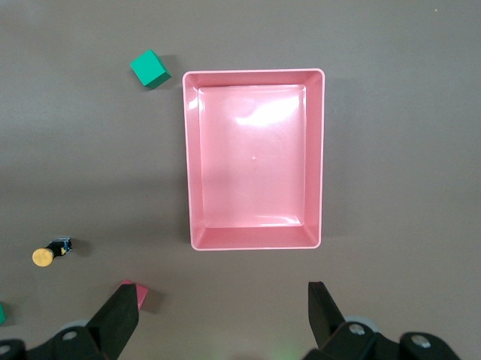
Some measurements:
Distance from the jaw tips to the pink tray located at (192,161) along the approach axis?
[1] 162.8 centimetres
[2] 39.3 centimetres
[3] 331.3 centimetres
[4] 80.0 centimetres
[2]
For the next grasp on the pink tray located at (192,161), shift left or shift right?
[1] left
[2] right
[1]
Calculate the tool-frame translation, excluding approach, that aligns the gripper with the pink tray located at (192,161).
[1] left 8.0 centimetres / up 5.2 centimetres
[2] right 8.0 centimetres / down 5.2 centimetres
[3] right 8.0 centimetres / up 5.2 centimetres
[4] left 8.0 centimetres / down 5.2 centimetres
[1]
